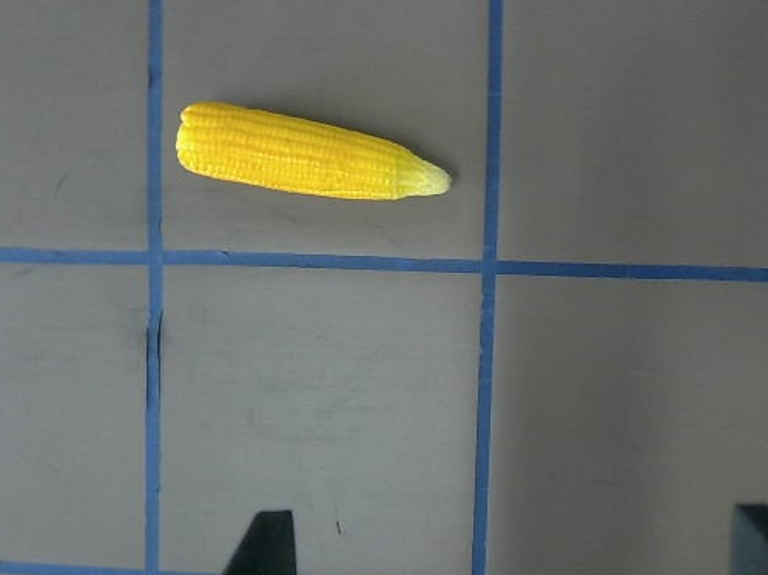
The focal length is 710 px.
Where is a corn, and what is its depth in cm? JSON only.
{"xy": [225, 142], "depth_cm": 45.9}
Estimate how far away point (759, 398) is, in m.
0.503
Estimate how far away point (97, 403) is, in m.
0.520
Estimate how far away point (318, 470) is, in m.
0.517
